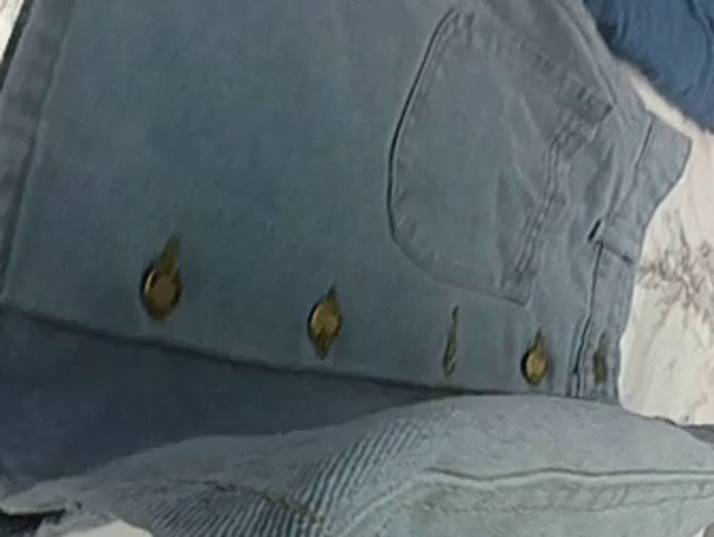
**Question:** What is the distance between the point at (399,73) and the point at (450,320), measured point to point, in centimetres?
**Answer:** about 12.0cm

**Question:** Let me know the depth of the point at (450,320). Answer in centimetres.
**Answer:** about 34.5cm

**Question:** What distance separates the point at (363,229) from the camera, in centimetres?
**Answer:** about 30.1cm

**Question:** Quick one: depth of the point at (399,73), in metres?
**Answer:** about 0.302m

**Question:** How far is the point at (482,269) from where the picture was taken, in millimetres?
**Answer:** about 355mm

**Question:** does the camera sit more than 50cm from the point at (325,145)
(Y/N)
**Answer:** N

